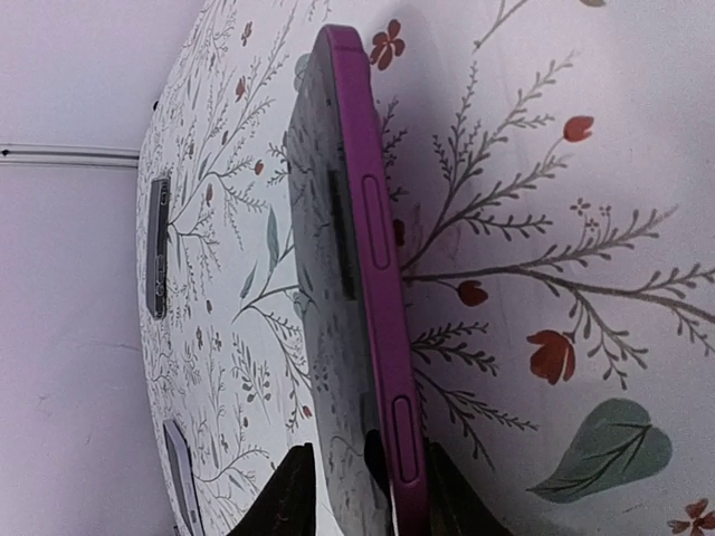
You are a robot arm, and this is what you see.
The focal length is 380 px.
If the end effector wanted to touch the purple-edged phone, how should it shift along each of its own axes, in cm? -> 0.3cm left, then 4.8cm up, then 0.2cm forward.
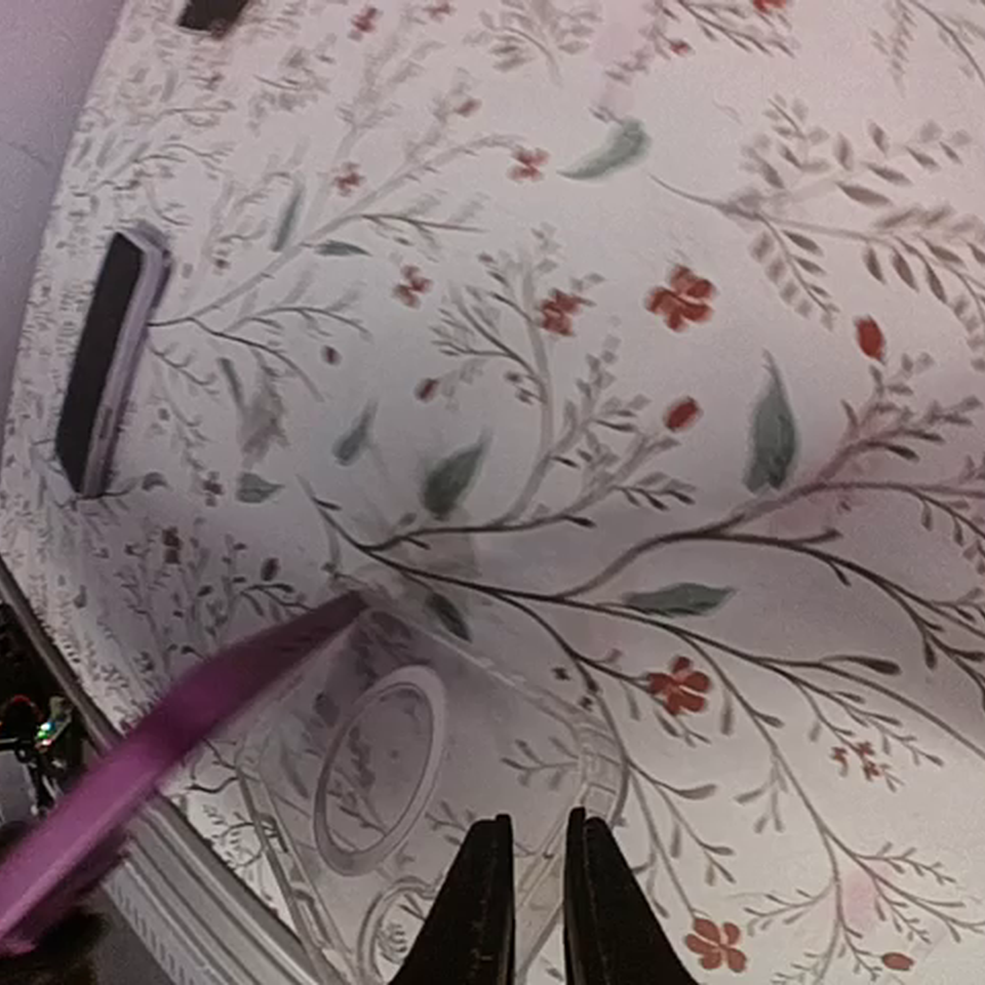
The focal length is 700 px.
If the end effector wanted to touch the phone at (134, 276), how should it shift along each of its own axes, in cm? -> 20.5cm left, then 5.4cm up, then 27.1cm forward.
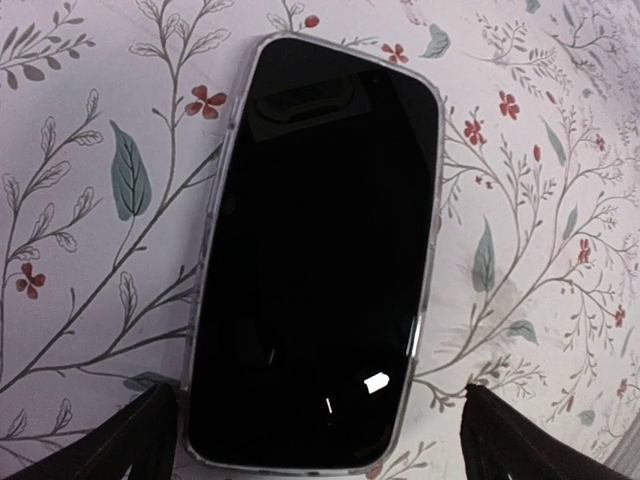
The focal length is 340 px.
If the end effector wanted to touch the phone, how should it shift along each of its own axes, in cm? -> 0.1cm left, then 3.2cm up, then 2.7cm forward.
